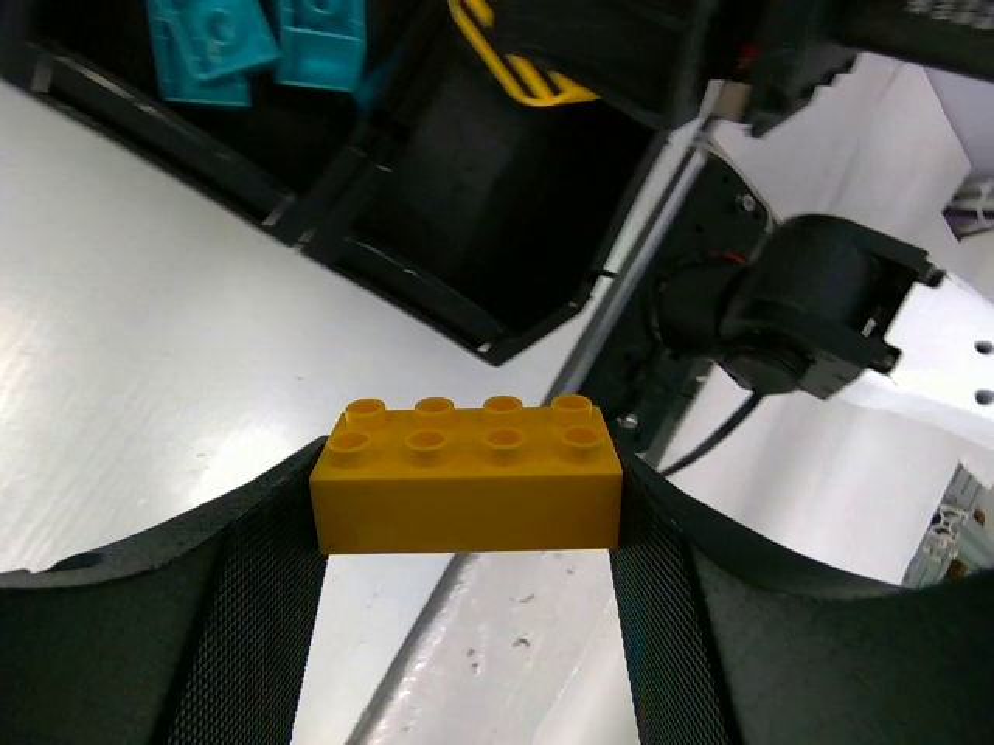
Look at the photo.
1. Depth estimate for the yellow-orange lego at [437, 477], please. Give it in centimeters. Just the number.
11.7
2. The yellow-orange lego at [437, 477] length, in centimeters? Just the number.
6.2
